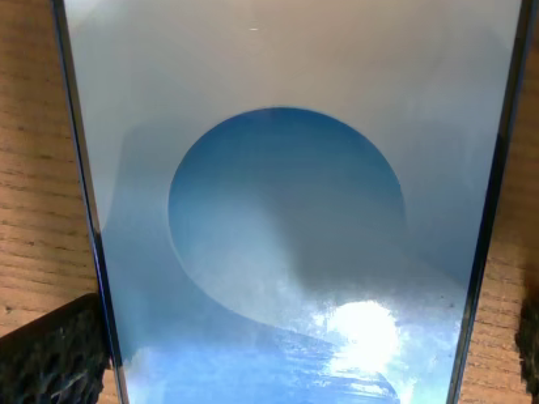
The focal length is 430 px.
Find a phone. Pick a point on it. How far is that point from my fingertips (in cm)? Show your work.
Where the fingertips would meet: at (315, 319), depth ~ 9.5 cm
Phone: at (292, 63), depth ~ 6.7 cm
Forward = object depth - fingertip depth = 6.7 - 9.5 = -2.8 cm
Right of the fingertips ~ -0.3 cm
Down from the fingertips ~ -5.0 cm
Total distance = sqrt(forward**2 + right**2 + down**2) = sqrt((-2.8)**2 + (-0.3)**2 + (-5.0)**2) = 5.7 cm
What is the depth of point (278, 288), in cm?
8.2
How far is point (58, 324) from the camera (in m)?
0.077
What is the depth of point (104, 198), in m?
0.076
